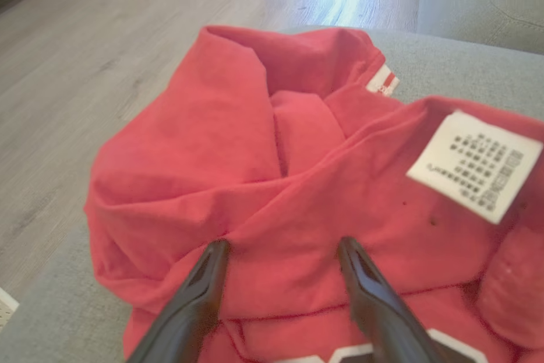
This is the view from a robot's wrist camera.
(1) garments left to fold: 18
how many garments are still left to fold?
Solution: There are 18 garments left to fold.
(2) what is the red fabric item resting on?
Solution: A grey fabric-covered surface.
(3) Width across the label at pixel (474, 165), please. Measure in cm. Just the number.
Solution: 2.5
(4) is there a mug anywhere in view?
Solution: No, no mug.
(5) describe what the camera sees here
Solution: A crumpled red garment with white tags lies on a grey fabric surface, with two dark gripper fingers in front of it and a wood-look floor behind.
